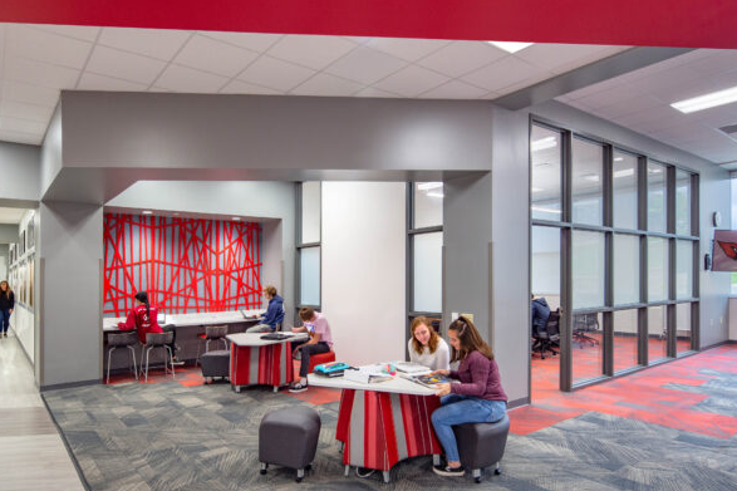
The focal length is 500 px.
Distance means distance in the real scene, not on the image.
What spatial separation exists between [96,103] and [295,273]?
5400 millimetres

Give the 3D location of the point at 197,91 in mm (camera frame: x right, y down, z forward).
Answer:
(-1712, -1540, 4973)

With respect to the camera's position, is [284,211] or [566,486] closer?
[566,486]

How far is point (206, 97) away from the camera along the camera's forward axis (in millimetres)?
5042

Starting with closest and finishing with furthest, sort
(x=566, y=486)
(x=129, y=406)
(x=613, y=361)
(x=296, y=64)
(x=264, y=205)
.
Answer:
(x=566, y=486) → (x=296, y=64) → (x=129, y=406) → (x=613, y=361) → (x=264, y=205)

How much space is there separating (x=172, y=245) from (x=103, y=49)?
562 centimetres

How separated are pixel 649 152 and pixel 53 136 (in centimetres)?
850

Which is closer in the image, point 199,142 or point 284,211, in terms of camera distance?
point 199,142

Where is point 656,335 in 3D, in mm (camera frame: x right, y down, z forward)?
(5294, 1681, 9622)

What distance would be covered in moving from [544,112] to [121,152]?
483 cm

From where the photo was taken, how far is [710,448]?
15.2 ft

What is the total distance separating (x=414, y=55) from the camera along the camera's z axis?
173 inches

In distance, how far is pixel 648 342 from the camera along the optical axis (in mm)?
8529

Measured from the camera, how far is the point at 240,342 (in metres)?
6.35

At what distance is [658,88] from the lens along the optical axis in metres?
6.17

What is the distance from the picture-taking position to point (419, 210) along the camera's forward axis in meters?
7.15

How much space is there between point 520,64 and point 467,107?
0.95m

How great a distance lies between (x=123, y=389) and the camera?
21.5 feet

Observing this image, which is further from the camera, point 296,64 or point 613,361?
point 613,361

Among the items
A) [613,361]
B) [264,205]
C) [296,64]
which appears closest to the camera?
[296,64]

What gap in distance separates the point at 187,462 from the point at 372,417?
161 centimetres

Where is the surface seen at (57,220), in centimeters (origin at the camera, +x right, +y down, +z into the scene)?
(-430, -35, 671)

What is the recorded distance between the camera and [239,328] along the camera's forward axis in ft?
29.6
